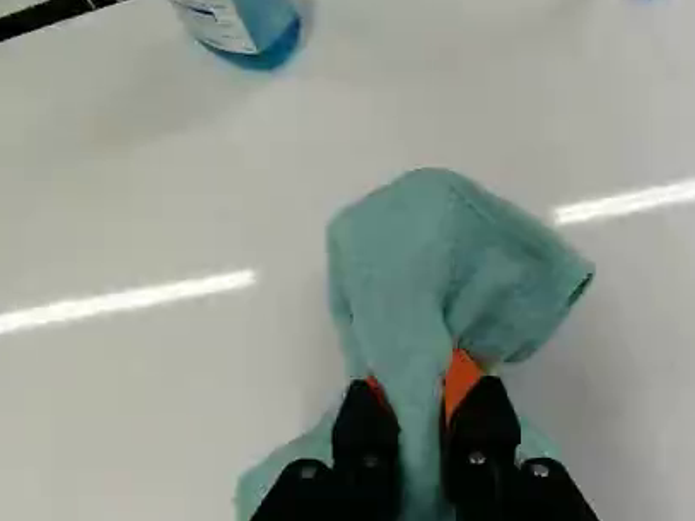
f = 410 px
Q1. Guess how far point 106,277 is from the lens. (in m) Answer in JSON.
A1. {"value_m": 0.346}

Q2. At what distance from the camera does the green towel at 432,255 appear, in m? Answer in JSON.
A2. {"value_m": 0.144}

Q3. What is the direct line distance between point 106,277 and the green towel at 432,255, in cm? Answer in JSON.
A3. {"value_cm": 29.3}

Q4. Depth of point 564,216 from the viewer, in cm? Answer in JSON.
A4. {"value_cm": 26.1}

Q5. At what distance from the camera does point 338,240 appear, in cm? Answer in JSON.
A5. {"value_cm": 15.8}

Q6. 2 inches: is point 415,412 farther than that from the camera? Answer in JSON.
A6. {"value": true}

